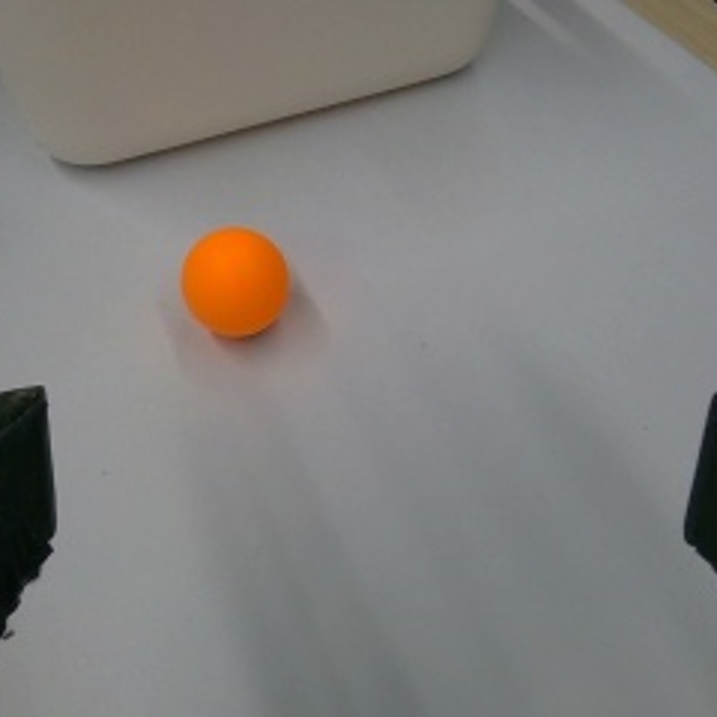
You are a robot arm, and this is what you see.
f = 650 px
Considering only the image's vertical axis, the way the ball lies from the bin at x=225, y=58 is down.
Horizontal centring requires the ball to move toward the right.
